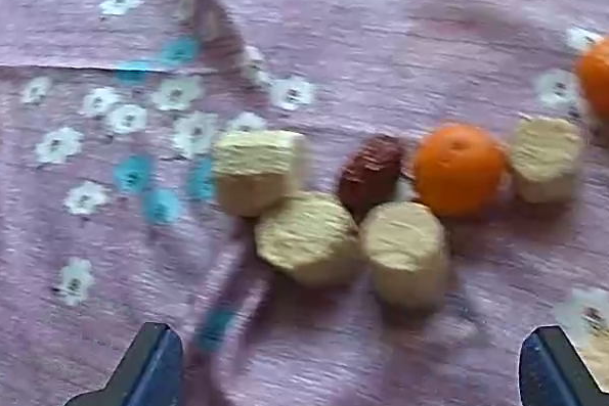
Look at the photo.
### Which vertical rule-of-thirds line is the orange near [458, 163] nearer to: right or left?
Right

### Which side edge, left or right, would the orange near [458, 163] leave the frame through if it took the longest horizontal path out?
Left

